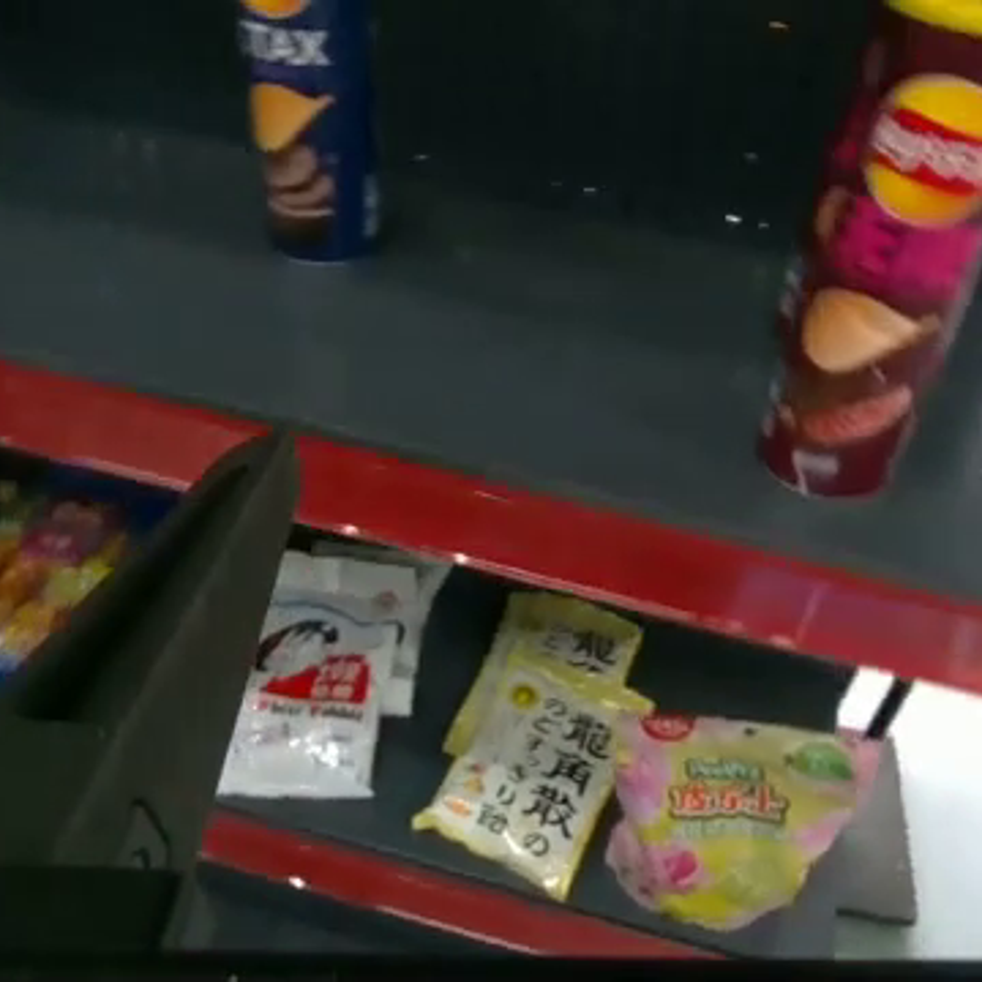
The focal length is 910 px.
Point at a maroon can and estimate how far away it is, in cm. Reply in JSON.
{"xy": [898, 260], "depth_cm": 32.9}
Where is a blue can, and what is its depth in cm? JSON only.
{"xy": [306, 124], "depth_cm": 47.1}
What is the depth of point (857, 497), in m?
0.408
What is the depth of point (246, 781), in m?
0.700
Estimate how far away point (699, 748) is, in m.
0.587
